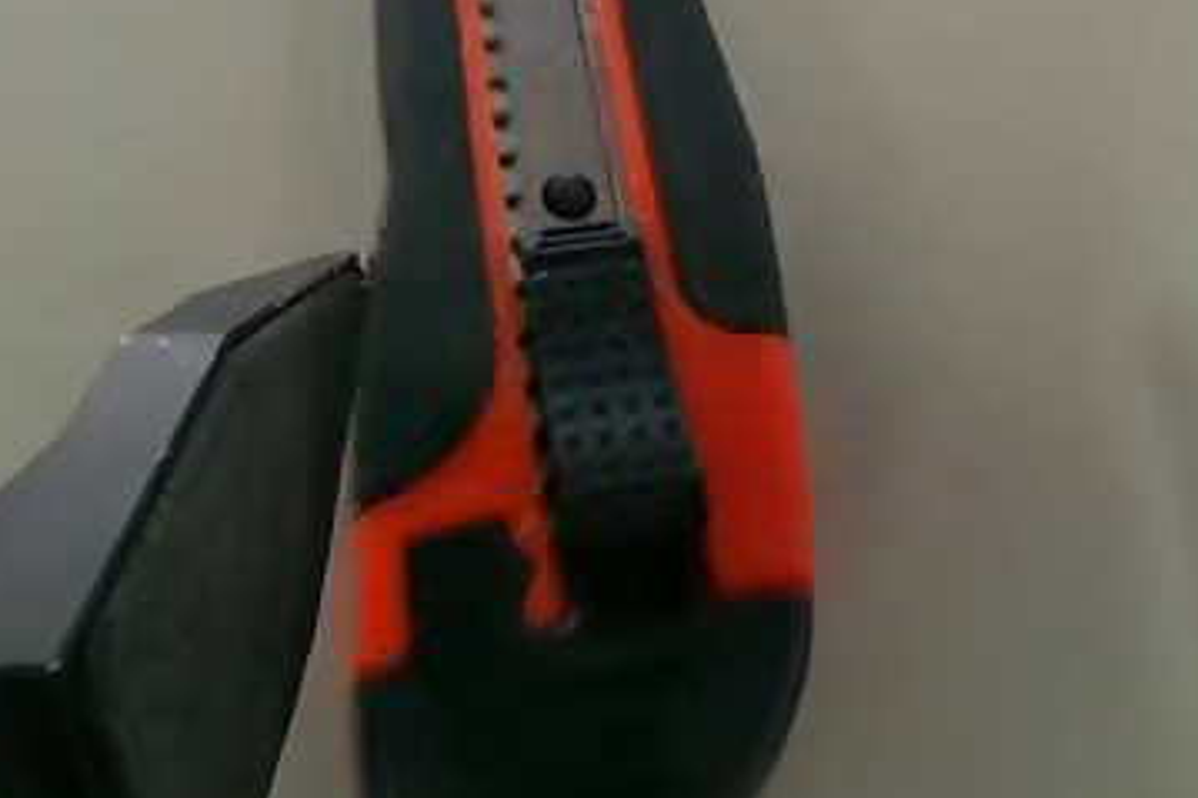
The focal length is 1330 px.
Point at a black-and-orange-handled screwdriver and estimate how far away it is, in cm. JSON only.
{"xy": [578, 542], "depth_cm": 9.4}
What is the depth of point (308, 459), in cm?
8.8
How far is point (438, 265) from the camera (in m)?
0.105
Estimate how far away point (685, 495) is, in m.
0.095
